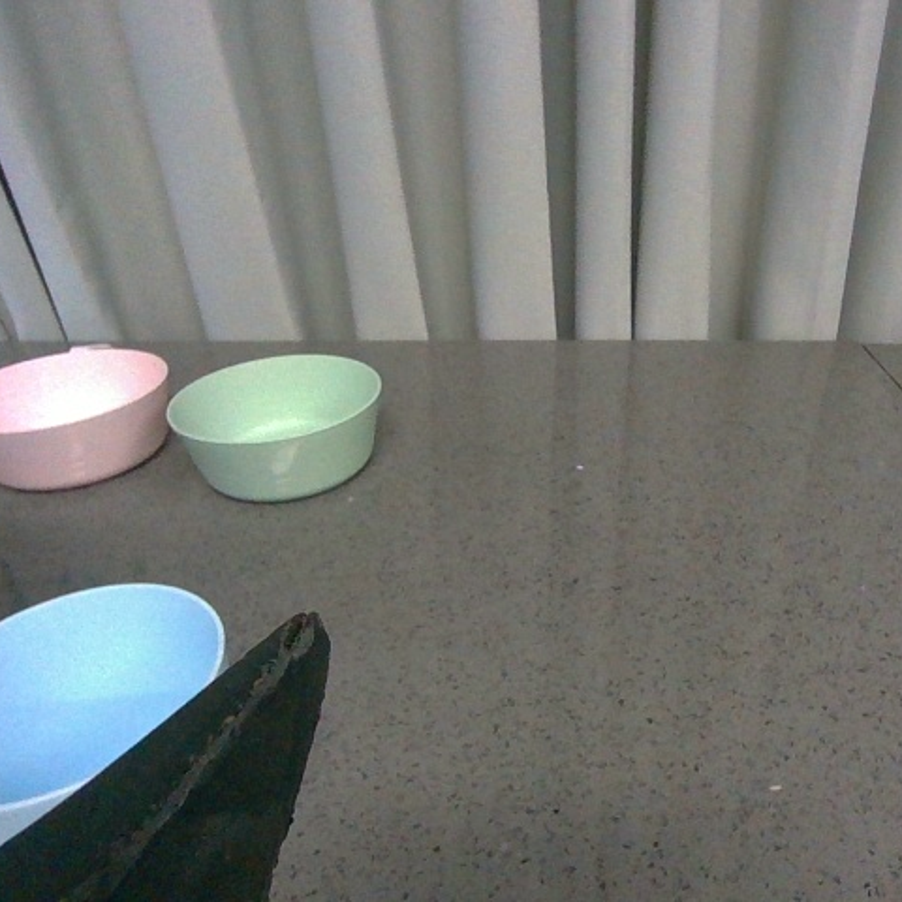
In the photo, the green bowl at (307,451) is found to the left of the gripper.
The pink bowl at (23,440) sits 39.8 cm from the camera.
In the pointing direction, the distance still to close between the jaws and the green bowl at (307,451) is 26.8 cm.
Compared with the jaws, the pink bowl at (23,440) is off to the left.
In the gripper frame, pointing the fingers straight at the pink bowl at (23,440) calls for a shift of 29.1 cm left and 12.1 cm down.
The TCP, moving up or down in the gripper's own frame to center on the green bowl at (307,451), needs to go 12.4 cm down.
